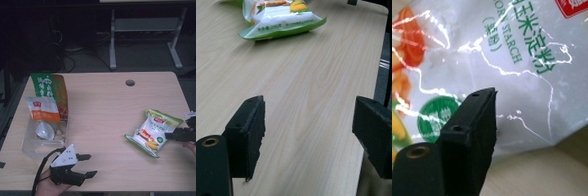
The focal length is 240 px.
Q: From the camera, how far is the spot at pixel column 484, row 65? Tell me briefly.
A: Roughly 10.7 cm from the viewpoint.
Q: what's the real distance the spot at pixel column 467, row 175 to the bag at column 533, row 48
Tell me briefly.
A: approx 5.2 cm
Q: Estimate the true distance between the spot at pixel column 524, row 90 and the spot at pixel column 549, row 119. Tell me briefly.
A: roughly 1.5 cm
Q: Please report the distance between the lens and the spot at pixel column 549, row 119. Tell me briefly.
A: Somewhere near 9.1 cm.
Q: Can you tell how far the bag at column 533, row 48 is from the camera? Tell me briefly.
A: 9.3 cm from the camera.
